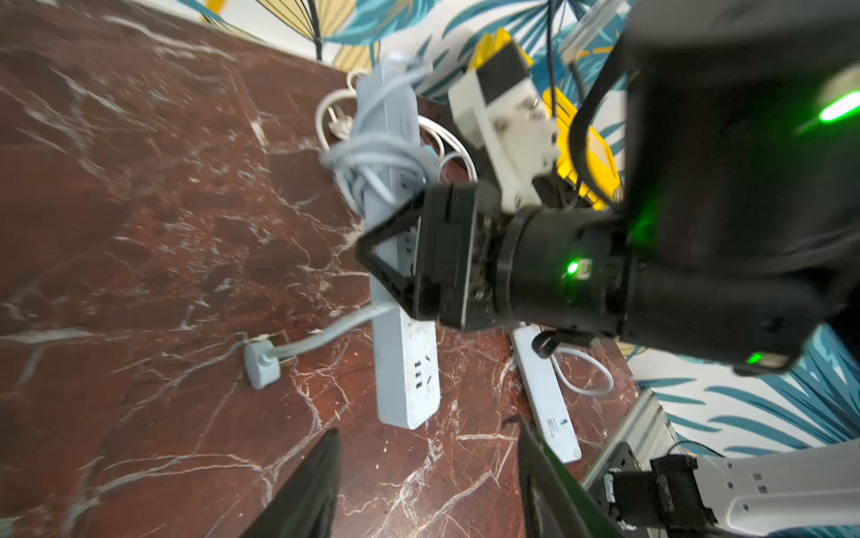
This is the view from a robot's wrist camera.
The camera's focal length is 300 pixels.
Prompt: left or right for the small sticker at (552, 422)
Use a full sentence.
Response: In this image, the small sticker at (552, 422) sits on the gripper's right.

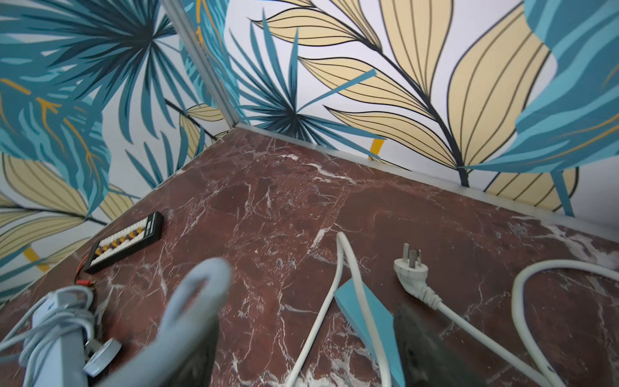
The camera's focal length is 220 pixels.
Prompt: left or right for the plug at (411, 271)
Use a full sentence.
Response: In this image, the plug at (411, 271) sits on the gripper's right.

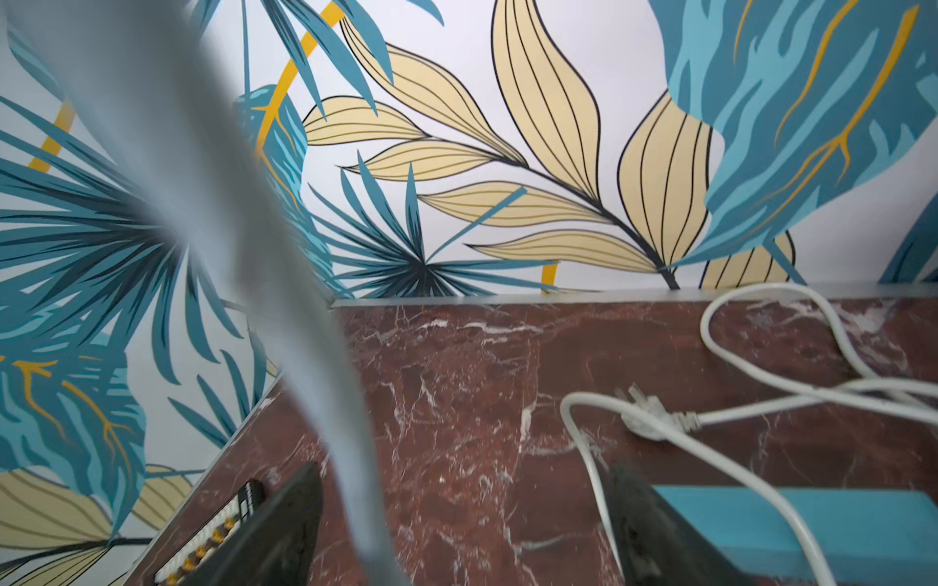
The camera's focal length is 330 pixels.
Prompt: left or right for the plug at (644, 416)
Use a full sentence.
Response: In this image, the plug at (644, 416) sits on the gripper's right.

